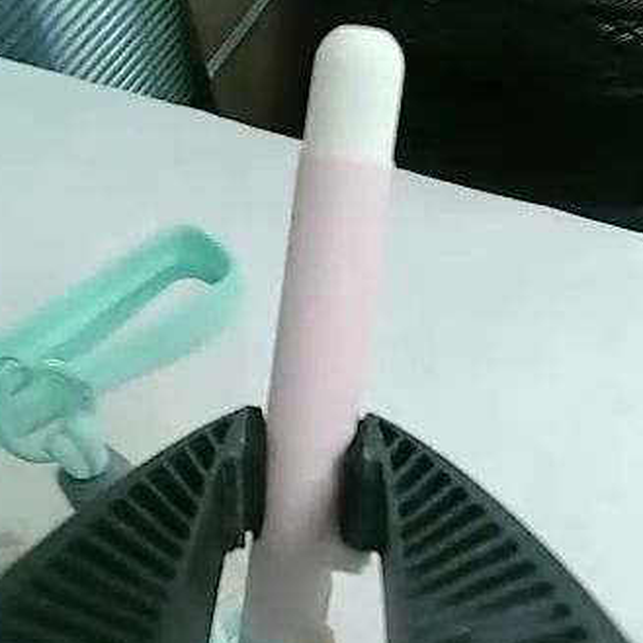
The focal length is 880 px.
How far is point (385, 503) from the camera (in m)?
0.117
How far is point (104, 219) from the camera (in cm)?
51.1
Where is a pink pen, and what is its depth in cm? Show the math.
Position in the image: (341, 215)
Opposite edges: (270, 391), (358, 402)
Apparent size = √((358 − 270)² + (402 − 391)²) = 89 px
Real size ≈ 1.4 cm
Depth = focal length × real size ÷ apparent size = 880 × 1.4 ÷ 89 = 13.8 cm
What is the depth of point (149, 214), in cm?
51.3
